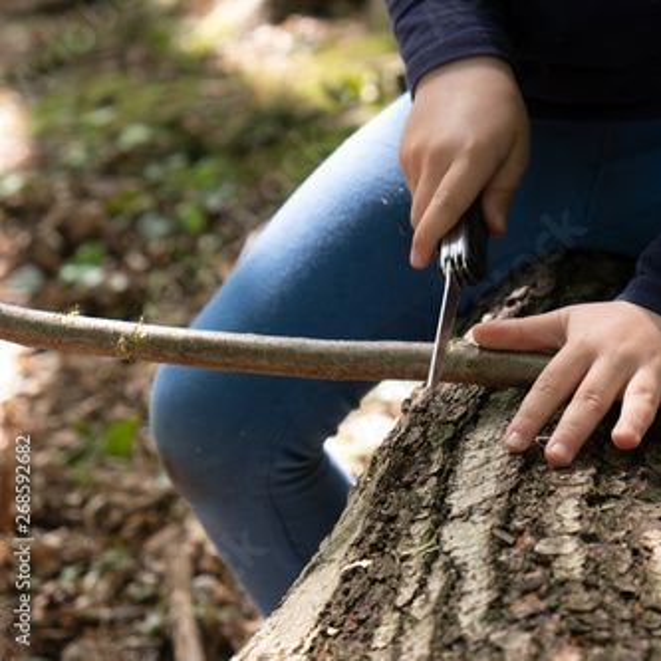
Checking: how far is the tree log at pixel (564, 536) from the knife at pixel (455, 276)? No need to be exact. 16 cm.
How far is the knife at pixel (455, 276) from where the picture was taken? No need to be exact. 67 cm.
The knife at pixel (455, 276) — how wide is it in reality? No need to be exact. 2 cm.
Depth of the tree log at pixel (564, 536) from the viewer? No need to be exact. 59 cm.
